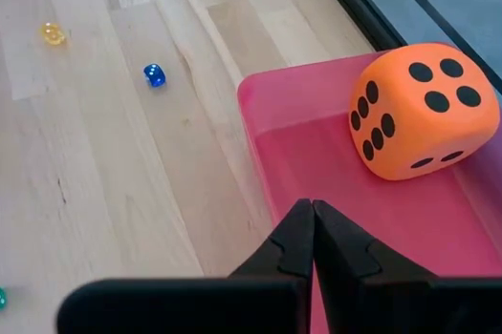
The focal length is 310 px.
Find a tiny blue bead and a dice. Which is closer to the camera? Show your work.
Tiny blue bead: pixel (154, 73), depth ~ 26.8 cm
Dice: pixel (424, 115), depth ~ 20.0 cm
Depths: 20.0 < 26.8
Answer: dice
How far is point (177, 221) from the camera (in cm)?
22.9
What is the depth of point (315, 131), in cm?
27.5
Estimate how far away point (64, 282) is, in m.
0.204
